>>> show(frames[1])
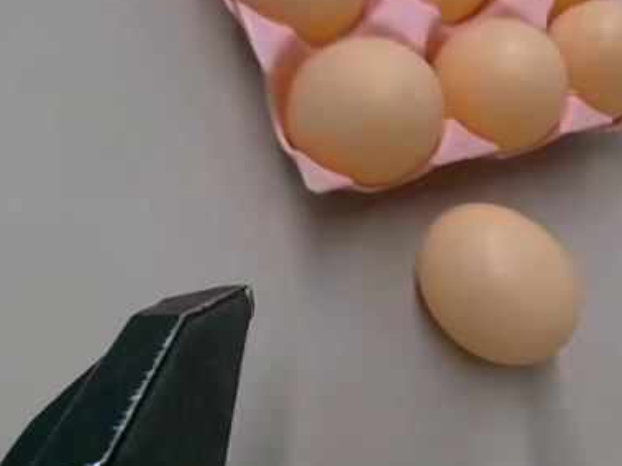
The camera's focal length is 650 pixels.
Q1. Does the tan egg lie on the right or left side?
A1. Right

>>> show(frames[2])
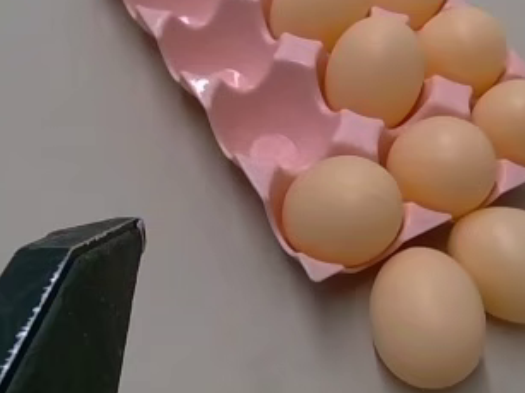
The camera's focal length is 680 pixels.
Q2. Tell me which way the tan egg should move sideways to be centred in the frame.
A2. Left

